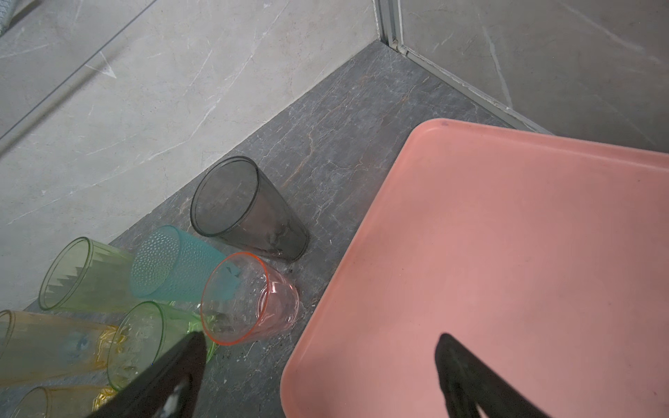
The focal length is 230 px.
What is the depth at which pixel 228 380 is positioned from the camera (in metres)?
0.295

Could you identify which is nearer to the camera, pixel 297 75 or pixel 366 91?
pixel 366 91

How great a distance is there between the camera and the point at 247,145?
0.483 metres

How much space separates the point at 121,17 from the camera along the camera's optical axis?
12.73 inches

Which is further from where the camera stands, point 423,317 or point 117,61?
point 117,61

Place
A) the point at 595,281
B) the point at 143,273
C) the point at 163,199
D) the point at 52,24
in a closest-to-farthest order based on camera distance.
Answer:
the point at 595,281, the point at 143,273, the point at 52,24, the point at 163,199

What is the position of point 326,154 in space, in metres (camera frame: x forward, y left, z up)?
(0.389, -0.011, 0.085)

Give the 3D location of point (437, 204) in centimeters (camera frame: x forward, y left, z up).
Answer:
(28.4, -14.4, 0.4)

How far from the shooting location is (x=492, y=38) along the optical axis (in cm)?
31.4

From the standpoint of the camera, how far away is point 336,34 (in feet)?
1.482

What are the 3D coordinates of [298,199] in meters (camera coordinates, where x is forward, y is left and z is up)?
(0.371, 0.033, 0.014)

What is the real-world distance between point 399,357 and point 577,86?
1.109ft

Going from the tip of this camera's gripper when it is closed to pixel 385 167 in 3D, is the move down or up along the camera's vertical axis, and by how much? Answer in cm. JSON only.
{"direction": "up", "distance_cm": 10.5}

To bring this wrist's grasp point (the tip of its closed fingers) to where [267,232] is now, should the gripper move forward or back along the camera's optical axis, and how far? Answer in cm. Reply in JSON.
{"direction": "forward", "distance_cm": 14.7}

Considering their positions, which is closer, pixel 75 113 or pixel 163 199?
pixel 75 113

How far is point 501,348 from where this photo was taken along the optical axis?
210mm

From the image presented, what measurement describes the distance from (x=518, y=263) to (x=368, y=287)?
15.1 centimetres

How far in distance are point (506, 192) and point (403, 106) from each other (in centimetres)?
18.8

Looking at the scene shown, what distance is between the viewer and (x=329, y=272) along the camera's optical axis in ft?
0.993

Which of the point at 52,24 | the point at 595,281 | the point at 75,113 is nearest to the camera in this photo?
the point at 595,281

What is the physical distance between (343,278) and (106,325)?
0.399 m

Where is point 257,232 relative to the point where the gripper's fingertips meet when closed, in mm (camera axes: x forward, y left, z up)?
(136, 60, 29)

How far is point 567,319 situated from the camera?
201 mm

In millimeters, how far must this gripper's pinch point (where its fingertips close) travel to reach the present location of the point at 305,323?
212

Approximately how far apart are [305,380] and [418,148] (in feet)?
1.003

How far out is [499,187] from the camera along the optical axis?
0.867 ft

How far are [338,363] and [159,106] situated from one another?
473 mm
